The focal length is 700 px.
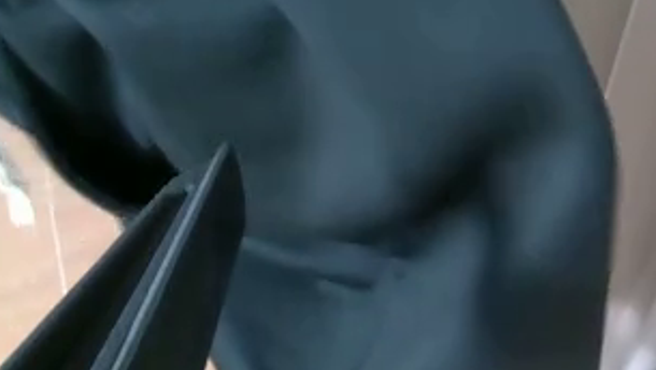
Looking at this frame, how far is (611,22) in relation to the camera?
732mm

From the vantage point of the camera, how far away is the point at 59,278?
132.6cm

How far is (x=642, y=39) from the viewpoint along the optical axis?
69.0cm

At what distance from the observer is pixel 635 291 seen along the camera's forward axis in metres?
0.879

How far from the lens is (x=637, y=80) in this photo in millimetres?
723

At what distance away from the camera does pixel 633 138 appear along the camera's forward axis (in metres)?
0.764
